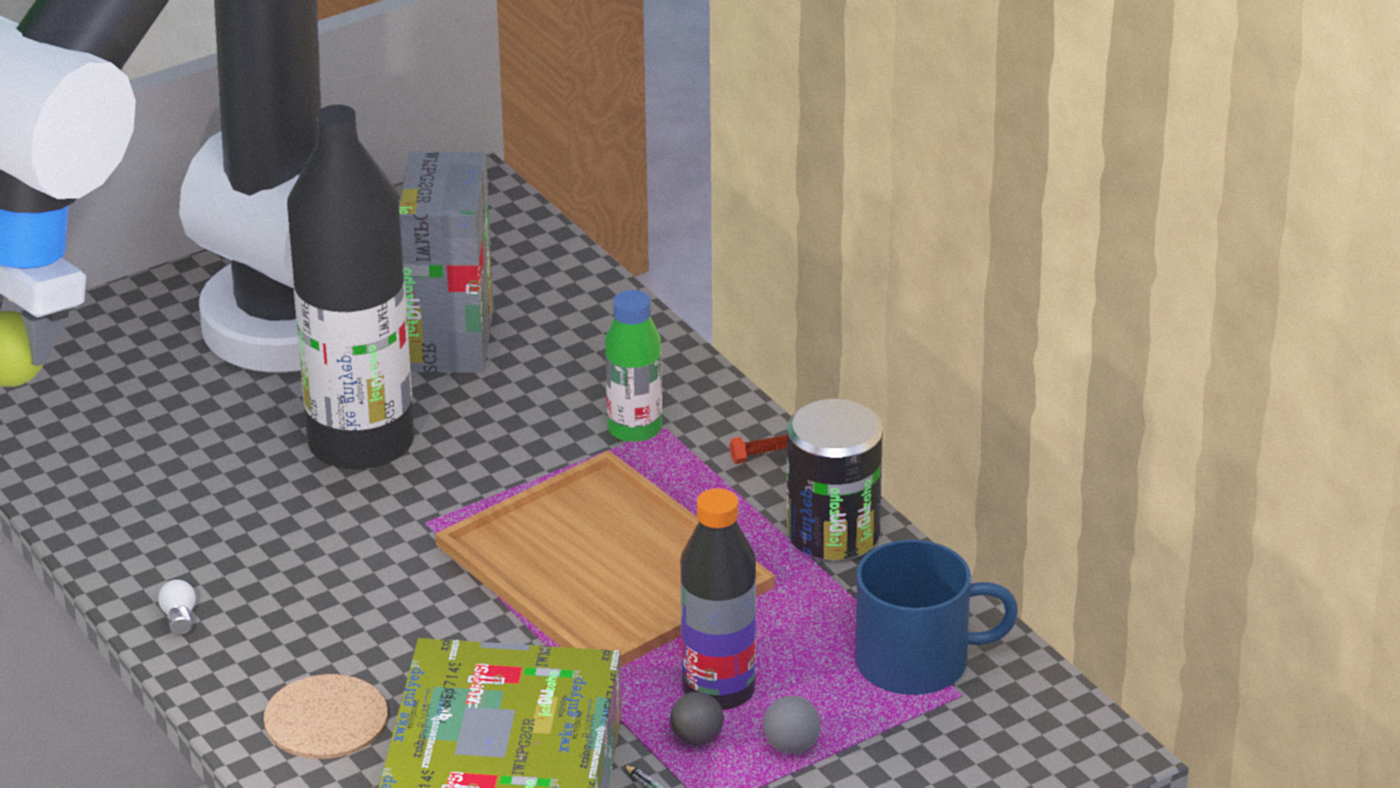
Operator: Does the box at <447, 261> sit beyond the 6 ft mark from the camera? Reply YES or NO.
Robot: YES.
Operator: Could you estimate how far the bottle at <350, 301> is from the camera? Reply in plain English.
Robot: It's 9.8 ft away.
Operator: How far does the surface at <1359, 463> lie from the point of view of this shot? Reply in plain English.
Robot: Roughly 9.5 ft.
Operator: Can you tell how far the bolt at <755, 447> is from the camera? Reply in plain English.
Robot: It's about 10.1 ft away.
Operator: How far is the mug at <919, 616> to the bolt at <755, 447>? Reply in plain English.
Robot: About 1.1 ft, straight-line.
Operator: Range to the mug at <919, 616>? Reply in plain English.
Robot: I'd estimate 9.2 ft.
